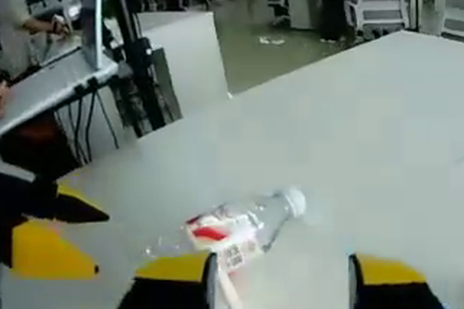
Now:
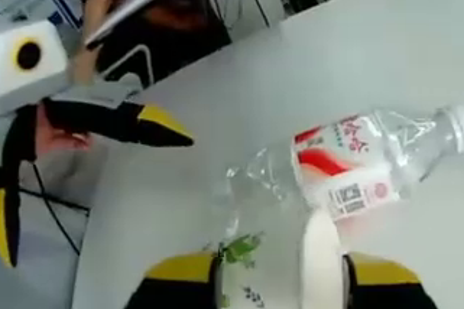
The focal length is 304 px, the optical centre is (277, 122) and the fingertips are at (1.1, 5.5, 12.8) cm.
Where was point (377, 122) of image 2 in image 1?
[239, 204]
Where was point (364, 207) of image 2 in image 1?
[242, 260]
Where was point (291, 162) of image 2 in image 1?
[188, 236]
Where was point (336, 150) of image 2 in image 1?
[217, 225]
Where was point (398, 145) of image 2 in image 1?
[255, 217]
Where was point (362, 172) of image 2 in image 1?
[237, 236]
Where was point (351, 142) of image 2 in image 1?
[226, 218]
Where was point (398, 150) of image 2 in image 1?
[256, 220]
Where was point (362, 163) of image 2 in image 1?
[235, 230]
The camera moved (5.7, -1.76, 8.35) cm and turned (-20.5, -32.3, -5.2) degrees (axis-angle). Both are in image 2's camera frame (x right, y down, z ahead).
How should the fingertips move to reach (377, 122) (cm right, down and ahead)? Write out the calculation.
Same point in image 1: (239, 204)
Lens distortion: too large to triangulate
Depth ≈ 17.0 cm
Right of the camera ≈ 5.8 cm
Down from the camera ≈ 0.0 cm
From the fingertips = (right, down, depth) − fingertips = (5.8, 0.0, 17.0) − (1.1, 5.5, 12.8) = (4.7, -5.5, 4.2) cm
Between the fingers? no
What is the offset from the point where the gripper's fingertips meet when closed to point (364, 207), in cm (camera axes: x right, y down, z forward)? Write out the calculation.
Same point in image 1: (242, 260)
Lens distortion: too large to triangulate
Depth ≈ 16.7 cm
Right of the camera ≈ 5.1 cm
Down from the camera ≈ 4.9 cm
From the fingertips = (right, down, depth) − fingertips = (5.1, 4.9, 16.7) − (1.1, 5.5, 12.8) = (4.0, -0.6, 3.9) cm
Between the fingers? no
